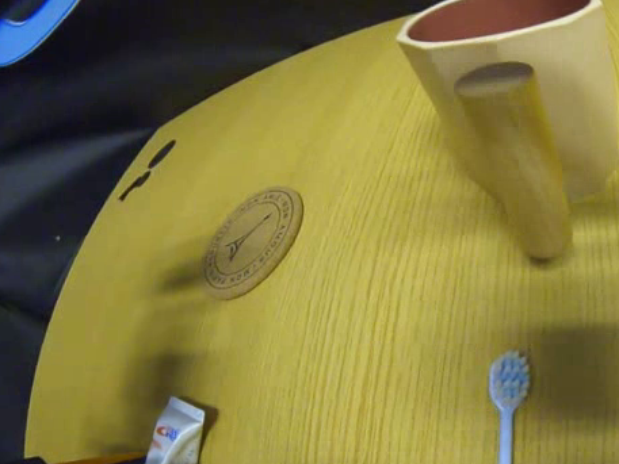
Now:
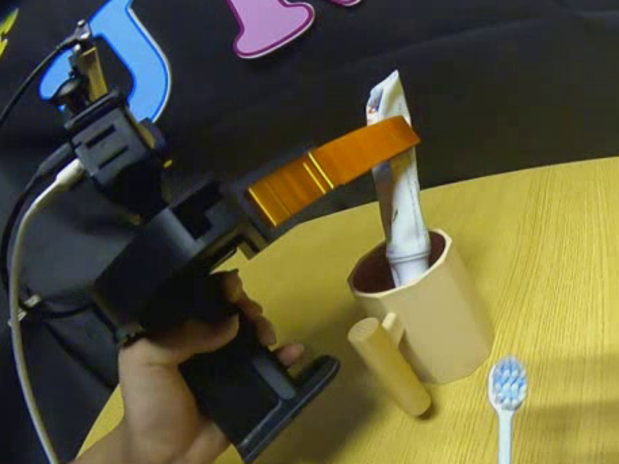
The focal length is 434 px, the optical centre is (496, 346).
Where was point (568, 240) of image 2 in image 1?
out of view
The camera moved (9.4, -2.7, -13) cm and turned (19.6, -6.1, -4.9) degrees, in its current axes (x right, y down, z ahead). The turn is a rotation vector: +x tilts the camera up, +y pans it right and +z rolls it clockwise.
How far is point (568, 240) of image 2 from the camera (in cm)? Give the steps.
In image 1: out of view, so can't triangulate
Estimated depth ≈ 41.2 cm
